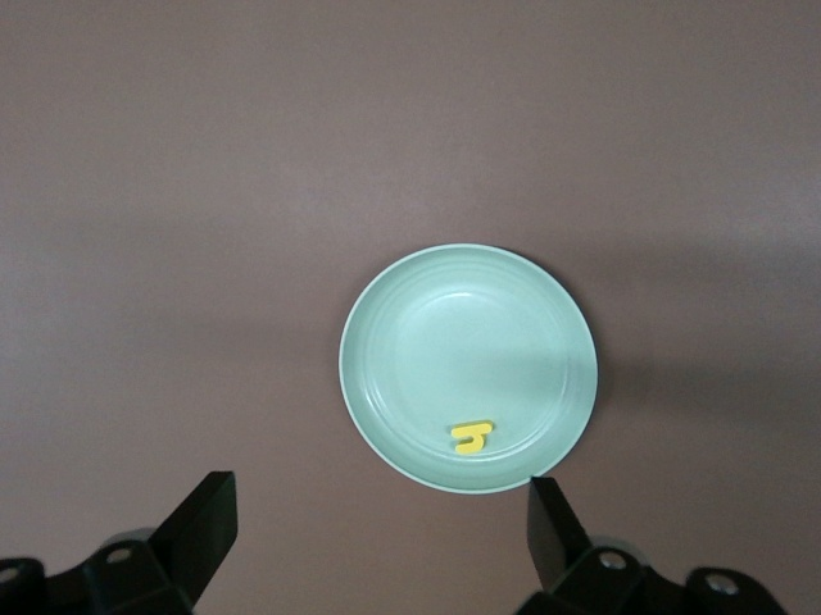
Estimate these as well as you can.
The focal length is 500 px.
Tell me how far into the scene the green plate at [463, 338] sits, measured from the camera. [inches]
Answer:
Seen from the camera, the green plate at [463, 338] lies at a depth of 15.8 inches.
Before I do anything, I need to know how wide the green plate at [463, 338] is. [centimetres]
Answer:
In reality, the green plate at [463, 338] is 19.9 centimetres wide.
